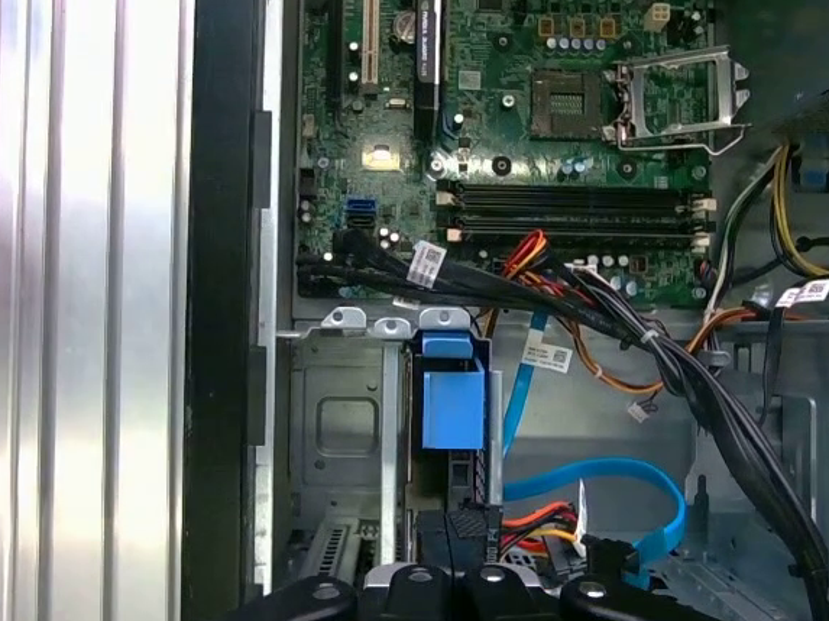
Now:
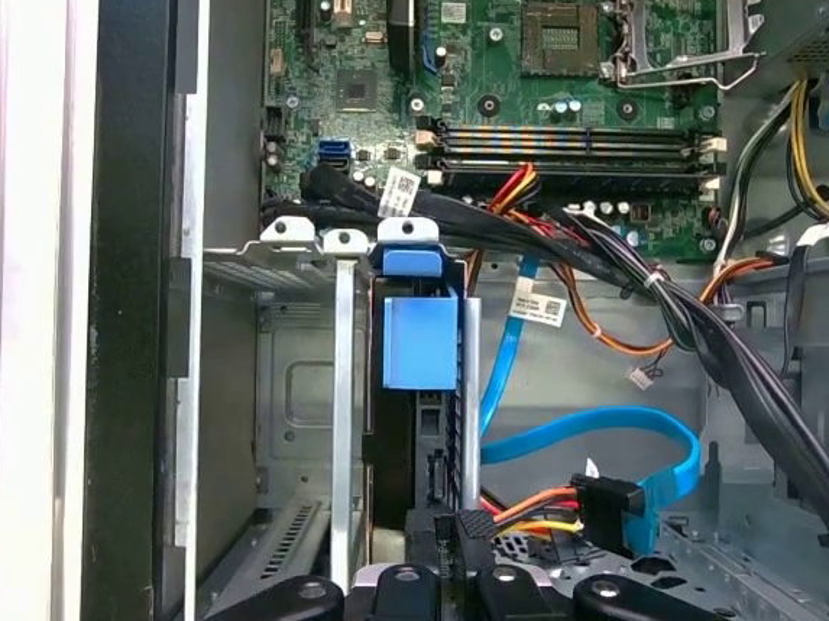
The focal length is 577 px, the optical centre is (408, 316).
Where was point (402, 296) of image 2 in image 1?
[439, 370]
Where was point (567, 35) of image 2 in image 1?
[573, 101]
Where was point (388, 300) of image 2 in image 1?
[427, 375]
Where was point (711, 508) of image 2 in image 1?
[701, 530]
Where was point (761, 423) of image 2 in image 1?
[740, 469]
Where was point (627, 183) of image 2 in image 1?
[626, 240]
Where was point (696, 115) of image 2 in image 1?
[689, 174]
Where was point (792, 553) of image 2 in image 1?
[770, 575]
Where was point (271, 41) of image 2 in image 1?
[303, 106]
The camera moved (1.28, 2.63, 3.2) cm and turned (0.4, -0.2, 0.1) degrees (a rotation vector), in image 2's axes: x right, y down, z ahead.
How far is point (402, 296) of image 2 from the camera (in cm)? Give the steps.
In image 1: (439, 370)
Lens distortion: small
Without the rotation = (439, 370) rotated by (-0.4, 0.2, -0.1) degrees = (441, 374)
Disparity in y = 374 - 296 = 78 px
Pixels from centre = 374 - 316 = 58 px
Depth = (focal length × move down - pixels from centre × move ahead) / disparity = (577 × 2.63 - 58 × 3.2) / 78 = (1517.51 - 185.6) / 78 = 1331.91 / 78 = 17.1 cm
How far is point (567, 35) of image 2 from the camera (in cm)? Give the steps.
In image 1: (573, 101)
Lens distortion: small
Without the rotation = (573, 101) rotated by (-0.4, 0.2, -0.1) degrees = (574, 105)
Disparity in y = 105 - 35 = 70 px
Pixels from centre = 105 - 316 = -211 px
Depth = (focal length × move down - pixels from centre × move ahead) / disparity = (577 × 2.63 - (-211) × 3.2) / 70 = (1517.51 - (-675.2)) / 70 = 2192.71 / 70 = 31.3 cm
